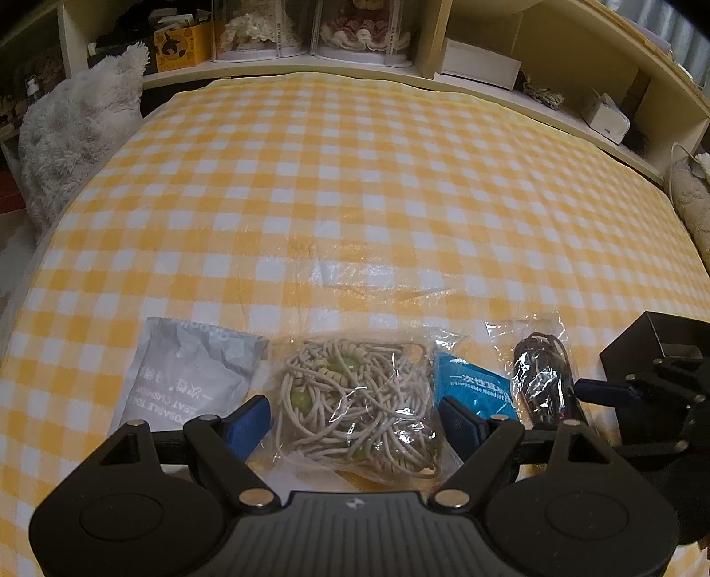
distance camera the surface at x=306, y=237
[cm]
Around 24.0 centimetres.

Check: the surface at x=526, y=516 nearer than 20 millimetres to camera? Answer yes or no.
No.

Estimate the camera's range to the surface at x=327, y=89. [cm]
Around 38.6 centimetres.

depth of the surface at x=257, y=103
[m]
Around 0.344 metres.

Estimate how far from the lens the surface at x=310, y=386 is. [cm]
Around 14.3 centimetres.

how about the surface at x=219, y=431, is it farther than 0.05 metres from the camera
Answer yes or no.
Yes.

